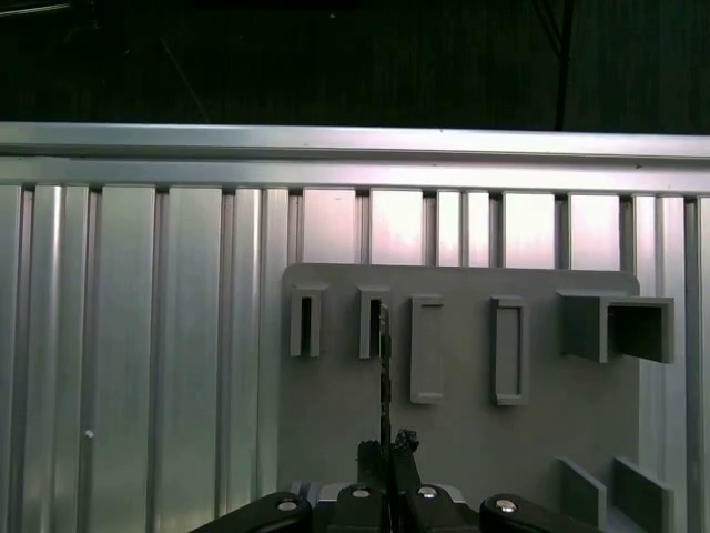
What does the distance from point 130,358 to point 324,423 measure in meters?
0.118

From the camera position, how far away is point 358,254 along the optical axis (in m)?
0.258

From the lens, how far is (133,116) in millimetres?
1072

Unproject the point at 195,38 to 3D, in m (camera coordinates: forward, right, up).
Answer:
(1.079, -0.390, 0.579)

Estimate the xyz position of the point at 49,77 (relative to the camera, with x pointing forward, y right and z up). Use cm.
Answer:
(106.8, -74.6, 47.9)

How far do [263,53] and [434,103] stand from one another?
43.9 centimetres

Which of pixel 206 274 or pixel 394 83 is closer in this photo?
pixel 206 274

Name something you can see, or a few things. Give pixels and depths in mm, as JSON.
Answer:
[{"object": "raised rail", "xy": [334, 138], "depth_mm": 259}]

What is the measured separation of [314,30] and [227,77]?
9.58 inches

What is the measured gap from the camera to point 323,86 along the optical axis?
107.7cm

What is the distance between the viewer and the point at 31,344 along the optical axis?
0.823ft

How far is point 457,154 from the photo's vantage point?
0.260 m

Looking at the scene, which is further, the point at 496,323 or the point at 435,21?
the point at 435,21

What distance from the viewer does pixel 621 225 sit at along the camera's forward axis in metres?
0.265

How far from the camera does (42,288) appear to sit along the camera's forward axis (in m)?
0.252

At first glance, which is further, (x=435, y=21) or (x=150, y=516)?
(x=435, y=21)

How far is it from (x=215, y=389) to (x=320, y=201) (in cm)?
12.4

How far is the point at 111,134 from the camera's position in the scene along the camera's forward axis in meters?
0.257
